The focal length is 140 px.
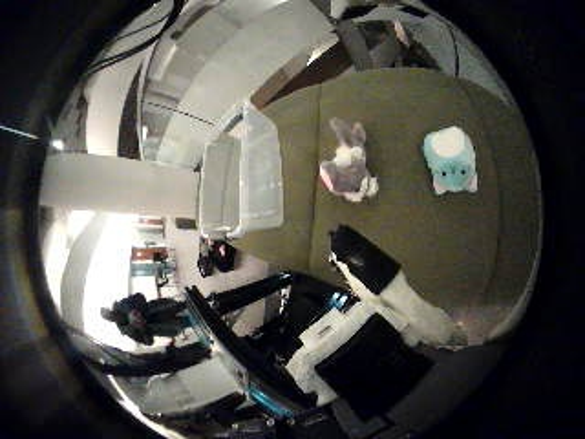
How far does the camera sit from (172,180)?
1.07 meters

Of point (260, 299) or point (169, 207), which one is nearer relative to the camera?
point (260, 299)

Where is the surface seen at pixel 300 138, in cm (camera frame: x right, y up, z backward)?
(3.8, 27.5, -44.6)

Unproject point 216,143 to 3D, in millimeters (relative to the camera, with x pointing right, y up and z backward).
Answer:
(-346, 343, -558)

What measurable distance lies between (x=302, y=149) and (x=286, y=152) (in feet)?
0.23

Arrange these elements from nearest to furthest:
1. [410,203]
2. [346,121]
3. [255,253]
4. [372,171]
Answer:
[410,203] < [372,171] < [346,121] < [255,253]

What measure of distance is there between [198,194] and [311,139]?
3.711 ft

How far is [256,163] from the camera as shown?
0.37 metres

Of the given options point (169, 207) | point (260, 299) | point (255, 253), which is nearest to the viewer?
point (260, 299)

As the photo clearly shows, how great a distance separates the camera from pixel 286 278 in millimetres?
527

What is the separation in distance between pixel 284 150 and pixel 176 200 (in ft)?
4.21

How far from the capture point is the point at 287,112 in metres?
0.49

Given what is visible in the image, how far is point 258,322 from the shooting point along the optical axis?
49.09 inches

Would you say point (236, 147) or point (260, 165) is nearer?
point (260, 165)

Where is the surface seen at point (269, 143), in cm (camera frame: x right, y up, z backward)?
(-6.9, 24.8, -43.6)

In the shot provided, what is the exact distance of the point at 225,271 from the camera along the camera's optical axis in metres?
1.44

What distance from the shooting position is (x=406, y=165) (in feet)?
0.82

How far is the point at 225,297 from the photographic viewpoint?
33.4 cm

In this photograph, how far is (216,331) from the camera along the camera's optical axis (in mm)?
241

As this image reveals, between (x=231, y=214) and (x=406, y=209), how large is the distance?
2.037 feet

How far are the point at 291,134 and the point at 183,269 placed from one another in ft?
15.52

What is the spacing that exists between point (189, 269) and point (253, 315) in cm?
278.3

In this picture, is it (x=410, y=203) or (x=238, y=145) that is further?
(x=238, y=145)
